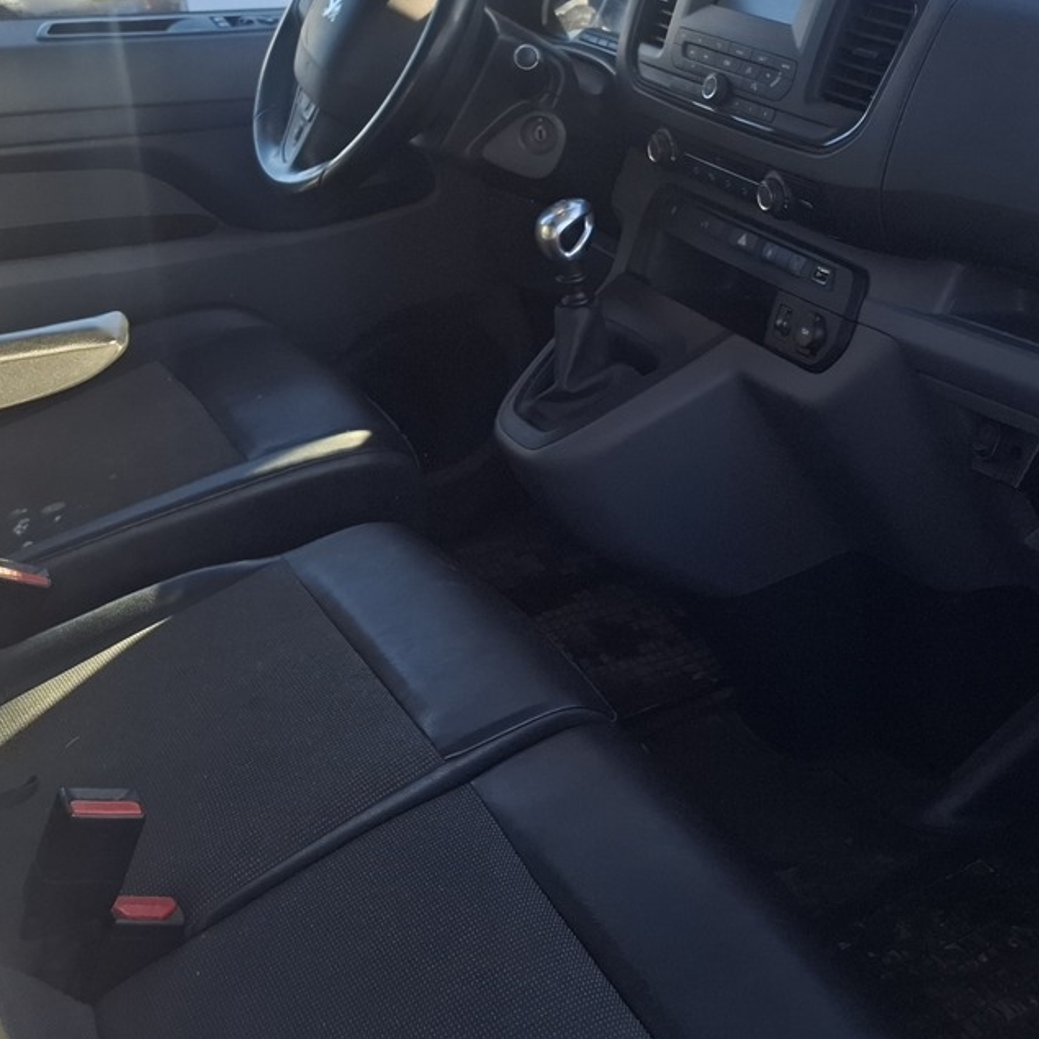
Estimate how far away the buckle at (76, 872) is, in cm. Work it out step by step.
Edges: (105, 788), (55, 936)
Physical span ≈ 10.5 cm
Apparent span = √((105 − 55)² + (936 − 788)²) = 156 px
Focal length ≈ 1570 px
Distance from the camera = focal length × physical span / apparent span = 1570 × 10.5 / 156 = 105.7 cm
